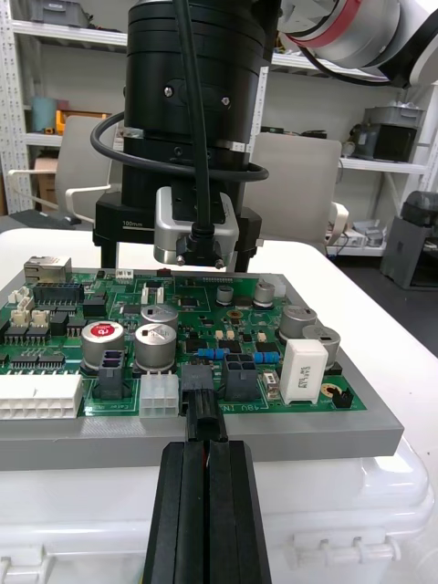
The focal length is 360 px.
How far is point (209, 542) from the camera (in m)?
0.078
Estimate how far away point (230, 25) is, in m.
0.199
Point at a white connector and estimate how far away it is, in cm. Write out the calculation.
Location: (41, 397)
Endpoints: (41, 375), (41, 419)
Span in the image = 419 - 375 = 44 px
Physical span ≈ 1.6 cm
Depth = focal length * physical span / span in the image = 360 * 1.6 / 44 = 13.1 cm
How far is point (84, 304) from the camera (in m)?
0.198
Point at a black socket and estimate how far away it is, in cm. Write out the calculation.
Location: (195, 380)
Endpoints: (181, 378), (211, 376)
Span in the image = sqrt((211 - 181)^2 + (378 - 376)^2) = 30 px
Physical span ≈ 1.2 cm
Depth = focal length * physical span / span in the image = 360 * 1.2 / 30 = 14.4 cm
